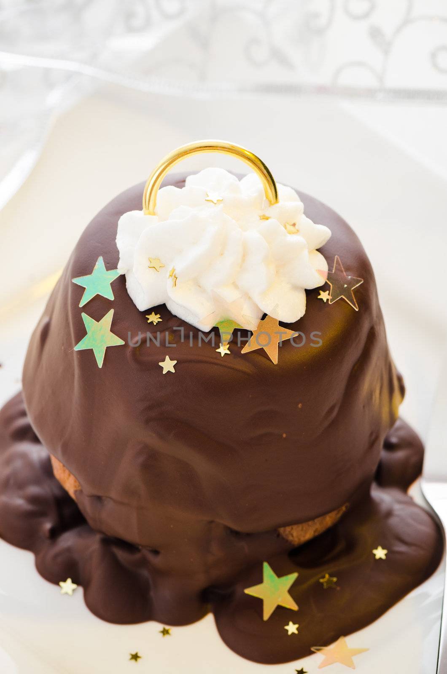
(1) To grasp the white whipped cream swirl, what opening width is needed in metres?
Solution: 0.033
